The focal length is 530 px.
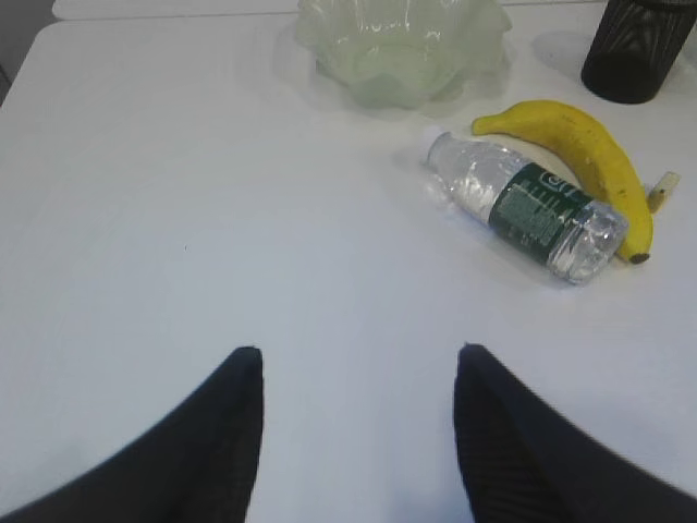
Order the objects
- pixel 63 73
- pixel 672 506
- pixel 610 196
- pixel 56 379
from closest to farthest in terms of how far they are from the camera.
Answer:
1. pixel 672 506
2. pixel 56 379
3. pixel 610 196
4. pixel 63 73

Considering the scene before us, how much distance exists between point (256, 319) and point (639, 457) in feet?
0.86

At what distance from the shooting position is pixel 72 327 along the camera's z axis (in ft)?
1.27

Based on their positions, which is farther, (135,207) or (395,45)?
(395,45)

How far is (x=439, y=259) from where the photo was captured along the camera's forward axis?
0.42 metres

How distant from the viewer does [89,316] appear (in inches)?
15.49

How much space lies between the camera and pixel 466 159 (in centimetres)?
43.2

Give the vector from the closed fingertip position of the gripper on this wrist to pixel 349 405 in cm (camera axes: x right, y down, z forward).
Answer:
(-0.2, 7.4, 23.0)

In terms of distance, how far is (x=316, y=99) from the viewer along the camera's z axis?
0.55 metres

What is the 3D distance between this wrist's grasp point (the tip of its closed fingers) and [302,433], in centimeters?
23.9

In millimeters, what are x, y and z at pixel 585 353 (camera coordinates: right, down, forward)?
(163, 76, 373)

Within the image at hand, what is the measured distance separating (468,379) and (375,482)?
246 millimetres

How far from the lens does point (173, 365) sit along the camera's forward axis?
1.211ft

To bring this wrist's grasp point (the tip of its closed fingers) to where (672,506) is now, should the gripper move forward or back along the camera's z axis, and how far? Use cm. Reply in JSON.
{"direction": "back", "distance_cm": 5.7}

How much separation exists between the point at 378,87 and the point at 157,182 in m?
0.22

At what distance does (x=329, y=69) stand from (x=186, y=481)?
1.750 feet

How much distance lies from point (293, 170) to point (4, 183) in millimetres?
253

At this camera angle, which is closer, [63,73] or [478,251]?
[478,251]

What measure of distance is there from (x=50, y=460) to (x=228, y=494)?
0.30 metres

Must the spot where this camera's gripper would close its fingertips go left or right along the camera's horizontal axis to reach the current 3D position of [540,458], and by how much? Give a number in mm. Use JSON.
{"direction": "right", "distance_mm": 25}

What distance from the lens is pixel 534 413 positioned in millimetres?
89

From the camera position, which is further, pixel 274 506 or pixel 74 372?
pixel 74 372

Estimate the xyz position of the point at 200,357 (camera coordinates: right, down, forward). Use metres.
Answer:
(-0.103, 0.079, 0.372)

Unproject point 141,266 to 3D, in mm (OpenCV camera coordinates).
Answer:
(-163, 18, 421)

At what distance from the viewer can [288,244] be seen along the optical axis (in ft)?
1.42

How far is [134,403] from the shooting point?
1.159 ft

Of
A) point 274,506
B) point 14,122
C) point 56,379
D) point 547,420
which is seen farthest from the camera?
point 14,122
